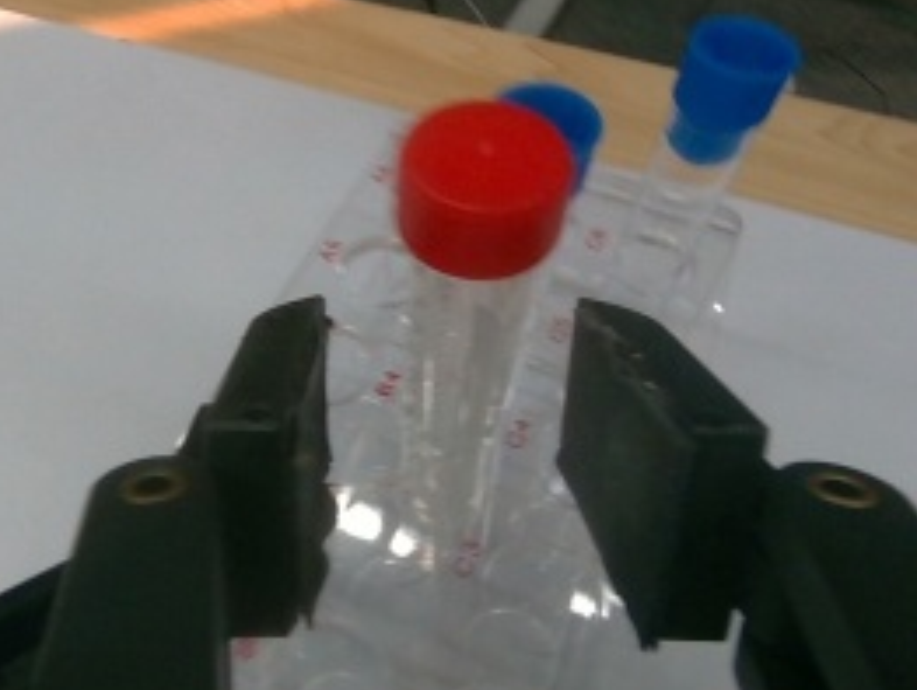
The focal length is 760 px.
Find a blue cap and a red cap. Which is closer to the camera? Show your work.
Blue cap: at (743, 57), depth ≈ 11.5 cm
Red cap: at (484, 155), depth ≈ 8.7 cm
Comparison: 8.7 < 11.5
Closer to the camera: red cap
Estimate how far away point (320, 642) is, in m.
0.172
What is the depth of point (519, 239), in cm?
8.6
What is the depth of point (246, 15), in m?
0.372
